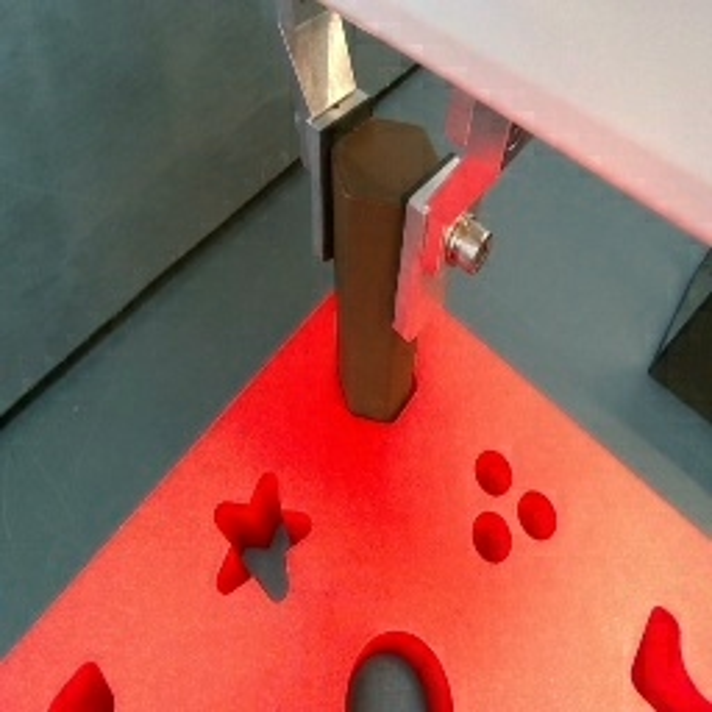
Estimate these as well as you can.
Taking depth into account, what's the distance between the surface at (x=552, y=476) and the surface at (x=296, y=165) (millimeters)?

249

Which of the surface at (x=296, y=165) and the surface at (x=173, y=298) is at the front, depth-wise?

surface at (x=173, y=298)

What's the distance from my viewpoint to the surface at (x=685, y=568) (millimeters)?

160

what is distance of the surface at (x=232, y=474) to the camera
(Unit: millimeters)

178

